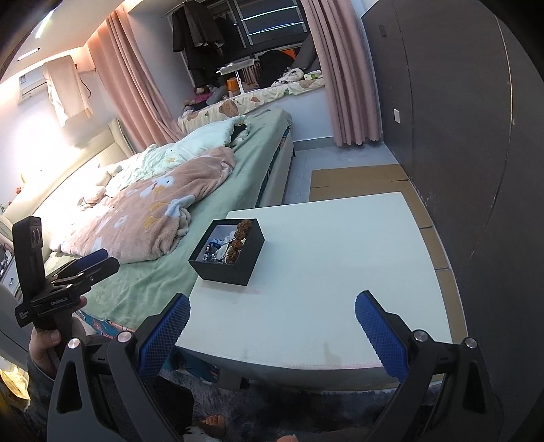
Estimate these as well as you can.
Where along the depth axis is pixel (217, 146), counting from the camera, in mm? 936 millimetres
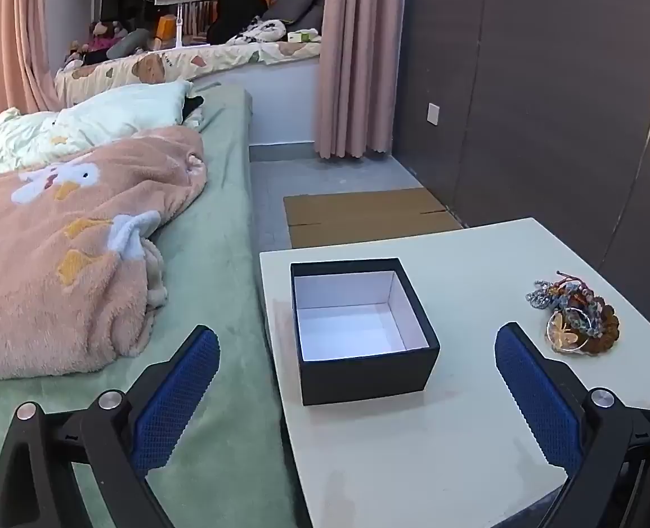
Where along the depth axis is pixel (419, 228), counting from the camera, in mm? 1343 millimetres
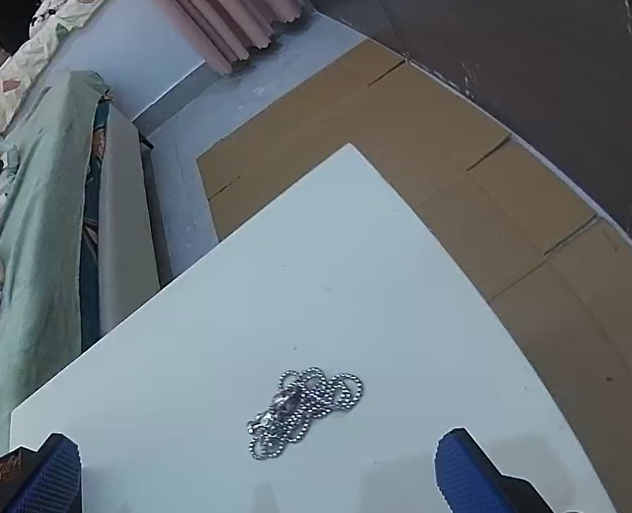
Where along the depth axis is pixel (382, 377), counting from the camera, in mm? 229 millimetres
